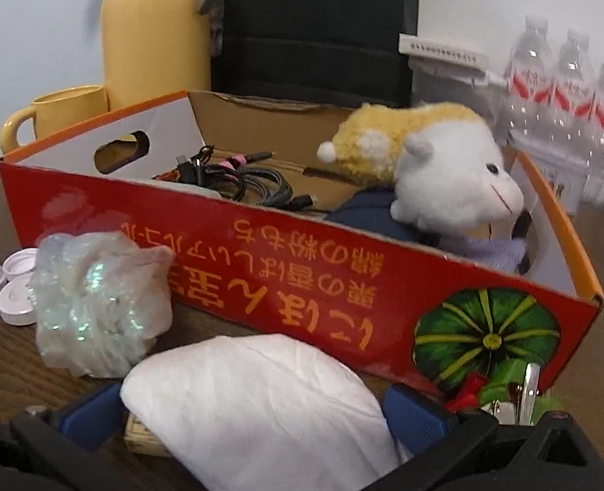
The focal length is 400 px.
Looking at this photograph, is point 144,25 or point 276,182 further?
point 144,25

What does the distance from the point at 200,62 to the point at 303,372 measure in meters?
0.433

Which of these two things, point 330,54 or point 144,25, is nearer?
point 144,25

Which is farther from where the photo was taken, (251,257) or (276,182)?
(276,182)

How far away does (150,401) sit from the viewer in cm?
10.6

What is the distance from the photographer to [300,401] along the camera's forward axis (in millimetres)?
120

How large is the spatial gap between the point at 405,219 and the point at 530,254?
0.284ft

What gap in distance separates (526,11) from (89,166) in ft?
1.852

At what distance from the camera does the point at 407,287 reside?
0.141 metres

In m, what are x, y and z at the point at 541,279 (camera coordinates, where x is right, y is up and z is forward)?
(0.122, -0.013, 0.176)

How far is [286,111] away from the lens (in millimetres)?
358

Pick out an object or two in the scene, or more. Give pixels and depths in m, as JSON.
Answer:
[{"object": "red cardboard box", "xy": [255, 279], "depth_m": 0.166}, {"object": "crumpled iridescent plastic wad", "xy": [99, 306], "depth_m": 0.130}, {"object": "plush toy", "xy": [433, 172], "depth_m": 0.170}]

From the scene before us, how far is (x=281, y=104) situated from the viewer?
35.6 cm

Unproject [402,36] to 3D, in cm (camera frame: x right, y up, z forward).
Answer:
(11.3, 22.6, 38.1)

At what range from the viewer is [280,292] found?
164mm

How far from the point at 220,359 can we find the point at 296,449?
0.039m

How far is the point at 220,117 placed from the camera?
38.3 cm

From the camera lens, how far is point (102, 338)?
129mm
